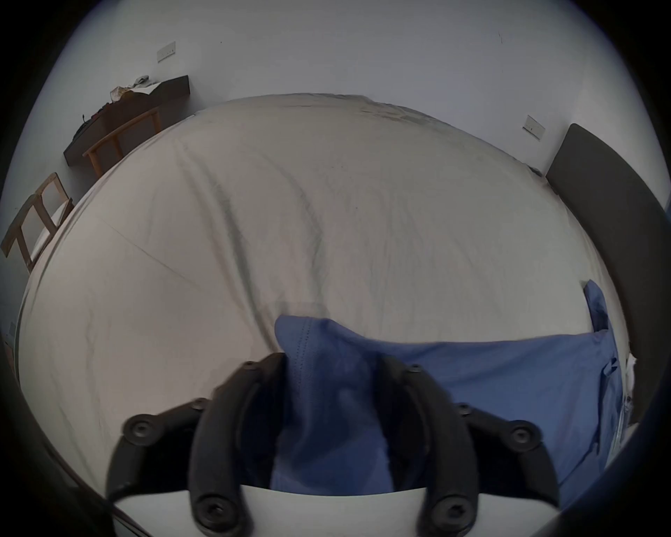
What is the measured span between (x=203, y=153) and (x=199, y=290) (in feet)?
0.939

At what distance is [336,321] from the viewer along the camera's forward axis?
12.0 centimetres

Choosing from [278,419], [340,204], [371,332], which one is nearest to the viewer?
[278,419]

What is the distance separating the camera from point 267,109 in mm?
479

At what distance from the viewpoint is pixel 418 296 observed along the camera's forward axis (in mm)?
138

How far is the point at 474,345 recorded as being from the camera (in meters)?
0.116

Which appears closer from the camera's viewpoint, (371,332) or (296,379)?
(296,379)

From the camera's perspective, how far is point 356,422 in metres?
0.086

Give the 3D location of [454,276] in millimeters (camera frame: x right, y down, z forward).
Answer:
(103, 6, 153)

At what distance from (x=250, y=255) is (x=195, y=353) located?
81 millimetres

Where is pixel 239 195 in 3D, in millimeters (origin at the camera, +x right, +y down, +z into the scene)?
(-102, -78, 185)

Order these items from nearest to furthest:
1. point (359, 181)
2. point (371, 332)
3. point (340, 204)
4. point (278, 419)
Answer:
point (278, 419), point (371, 332), point (340, 204), point (359, 181)

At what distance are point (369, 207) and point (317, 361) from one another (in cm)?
15.2

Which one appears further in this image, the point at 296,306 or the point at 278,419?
the point at 296,306

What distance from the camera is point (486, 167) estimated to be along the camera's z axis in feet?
1.243

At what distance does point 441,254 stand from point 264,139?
1.110 feet

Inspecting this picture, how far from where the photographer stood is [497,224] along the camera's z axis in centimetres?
21.6

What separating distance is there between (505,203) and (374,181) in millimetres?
271

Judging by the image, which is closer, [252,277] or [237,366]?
[237,366]

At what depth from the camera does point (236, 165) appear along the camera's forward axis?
22.7 centimetres

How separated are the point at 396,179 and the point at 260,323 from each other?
0.231m

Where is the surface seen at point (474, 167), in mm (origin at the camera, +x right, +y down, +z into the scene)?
(318, -234, 347)

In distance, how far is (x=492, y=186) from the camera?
11.87 inches
